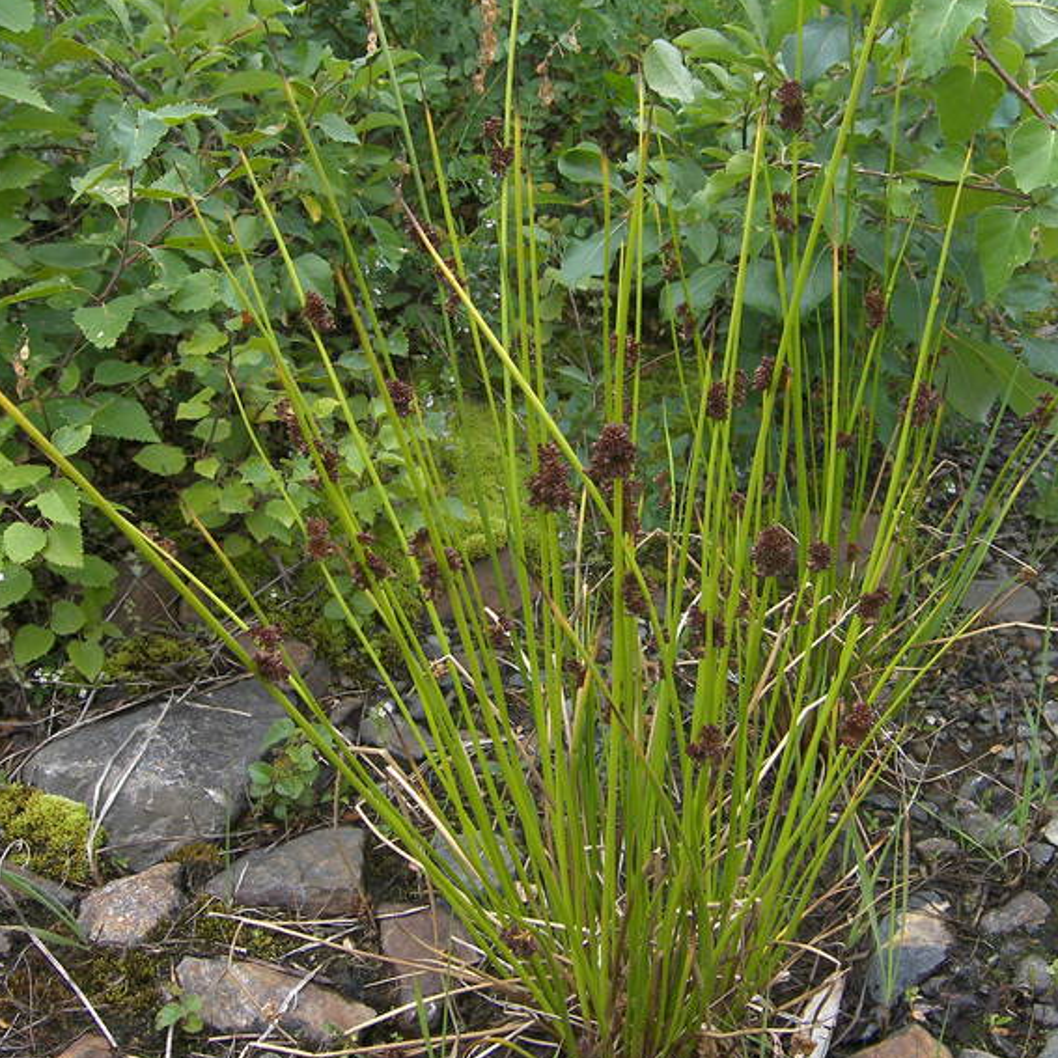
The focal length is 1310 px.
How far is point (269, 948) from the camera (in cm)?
72.1
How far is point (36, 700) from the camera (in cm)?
84.1
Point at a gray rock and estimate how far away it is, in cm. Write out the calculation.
Pixel: (163, 767)
Opposite edges: (27, 782), (282, 715)
Size in pixels = √((282 - 27)² + (782 - 715)²) = 264 px
Actual size ≈ 16.2 cm
Distance = focal length · actual size / size in pixels = 1310 · 16.2 / 264 = 80.4 cm
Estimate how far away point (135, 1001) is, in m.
0.693
